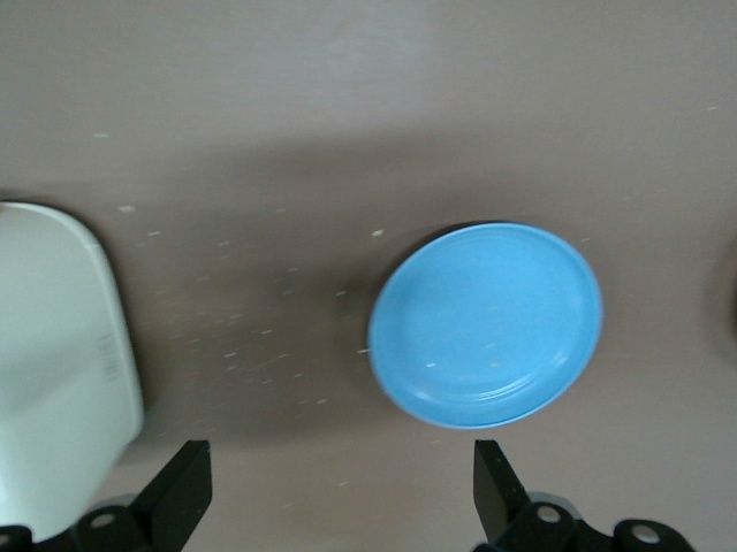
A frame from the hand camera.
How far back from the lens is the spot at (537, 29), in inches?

12.5

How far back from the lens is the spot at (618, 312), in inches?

16.2

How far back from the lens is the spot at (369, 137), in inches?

13.3

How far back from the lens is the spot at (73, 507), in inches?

11.8

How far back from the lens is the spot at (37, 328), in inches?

10.6

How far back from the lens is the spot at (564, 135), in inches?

13.6

